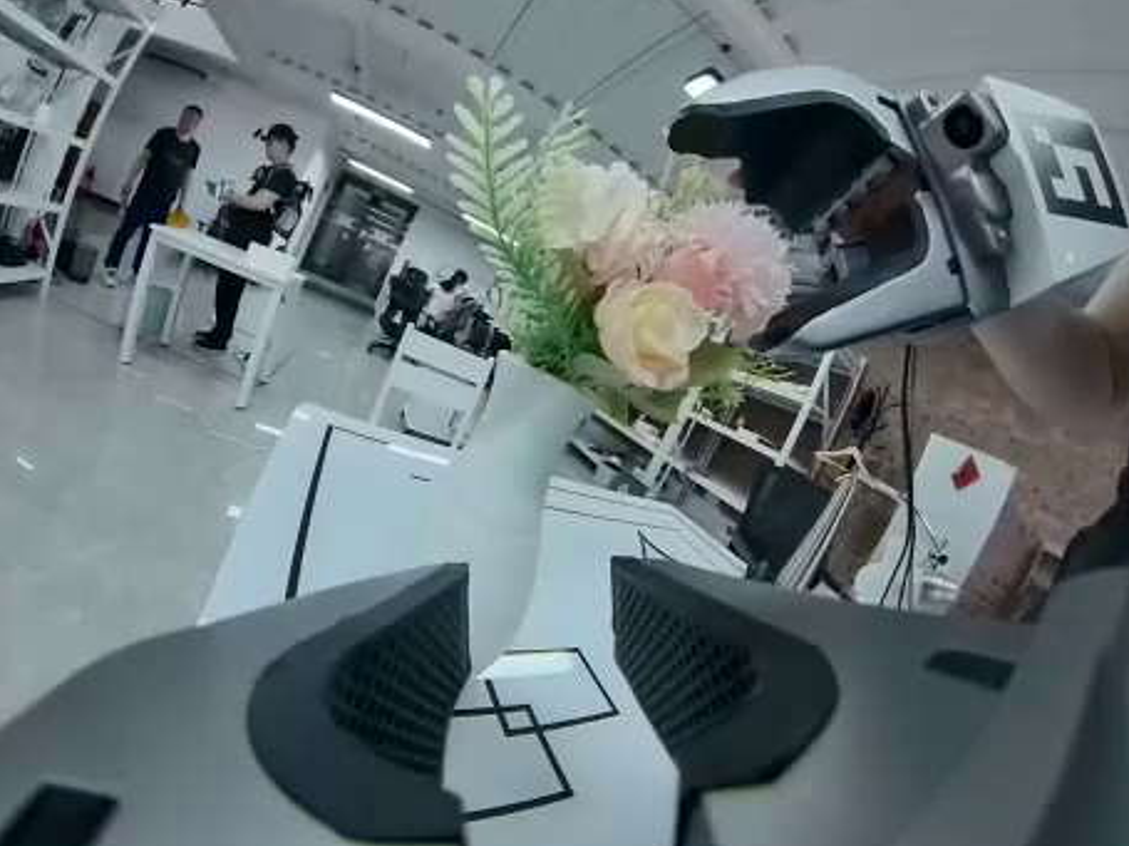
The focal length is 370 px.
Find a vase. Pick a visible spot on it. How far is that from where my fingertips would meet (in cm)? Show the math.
Where the fingertips would meet: at (564, 544), depth ≈ 11.0 cm
Vase: at (492, 487), depth ≈ 18.8 cm
Forward = object depth − fingertip depth = 18.8 − 11.0 = 7.8 cm
Right of the fingertips ≈ -3.2 cm
Down from the fingertips ≈ 0.6 cm
Straight-line distance = √(forward² + right² + down²) = √(7.8² + (-3.2)² + 0.6²) = 8.5 cm
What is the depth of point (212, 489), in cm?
114.6
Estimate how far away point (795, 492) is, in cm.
146.9
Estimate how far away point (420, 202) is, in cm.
499.9
